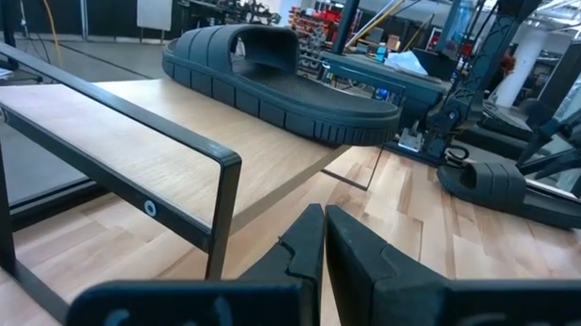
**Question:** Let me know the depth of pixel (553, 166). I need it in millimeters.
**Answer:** 550

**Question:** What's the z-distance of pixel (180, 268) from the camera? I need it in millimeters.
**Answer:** 276

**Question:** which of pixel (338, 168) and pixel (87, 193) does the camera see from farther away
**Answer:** pixel (338, 168)

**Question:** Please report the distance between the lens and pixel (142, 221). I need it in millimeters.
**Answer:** 319

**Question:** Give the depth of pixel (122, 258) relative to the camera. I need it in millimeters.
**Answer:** 273

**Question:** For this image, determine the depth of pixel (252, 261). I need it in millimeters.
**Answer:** 301

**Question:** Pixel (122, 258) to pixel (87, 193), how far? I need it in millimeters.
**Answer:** 106

